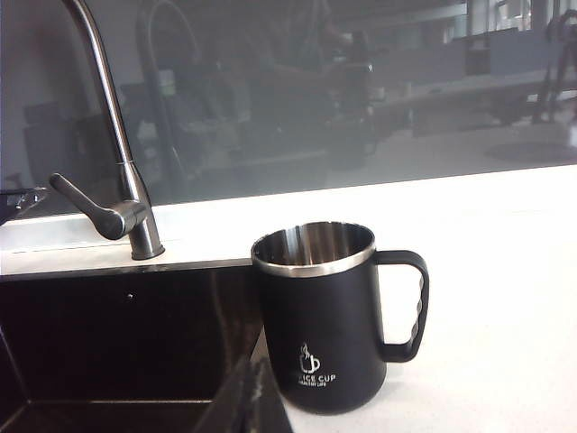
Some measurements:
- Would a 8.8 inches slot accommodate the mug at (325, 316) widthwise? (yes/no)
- yes
